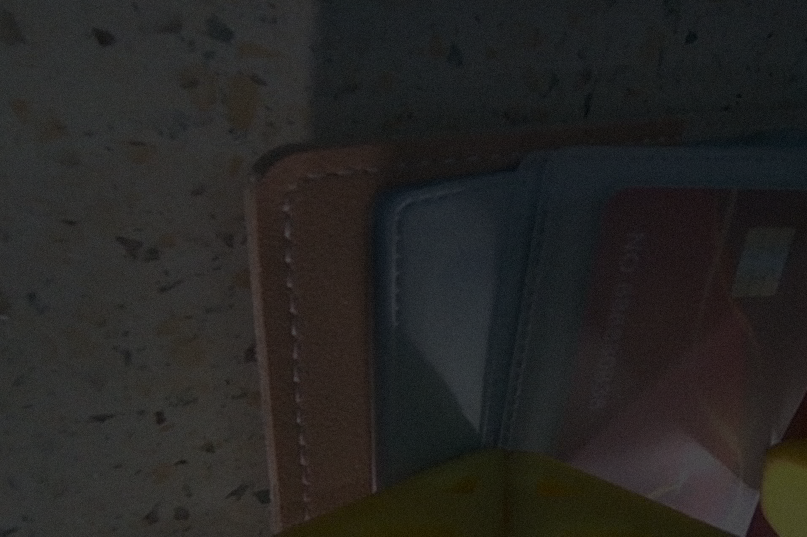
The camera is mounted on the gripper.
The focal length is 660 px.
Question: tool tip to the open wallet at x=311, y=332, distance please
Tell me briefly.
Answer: From the end effector fingertips to the open wallet at x=311, y=332 it is 3.8 centimetres.

